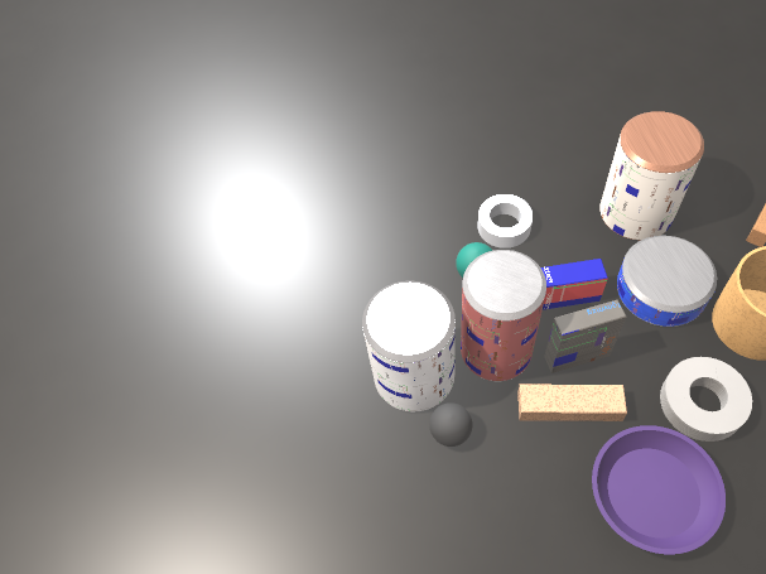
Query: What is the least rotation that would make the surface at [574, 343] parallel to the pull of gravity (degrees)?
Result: 0 degrees
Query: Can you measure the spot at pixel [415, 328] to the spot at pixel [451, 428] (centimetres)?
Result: 10 centimeters
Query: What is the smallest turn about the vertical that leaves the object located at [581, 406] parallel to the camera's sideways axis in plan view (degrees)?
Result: 3 degrees
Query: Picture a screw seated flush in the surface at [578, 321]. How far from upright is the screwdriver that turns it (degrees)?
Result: 0 degrees
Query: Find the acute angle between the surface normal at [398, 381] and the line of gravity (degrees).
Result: 90 degrees
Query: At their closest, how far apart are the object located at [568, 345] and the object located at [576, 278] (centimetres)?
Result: 4 centimeters
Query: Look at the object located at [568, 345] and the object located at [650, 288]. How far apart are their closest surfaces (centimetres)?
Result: 4 centimeters
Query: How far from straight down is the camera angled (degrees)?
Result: 32 degrees
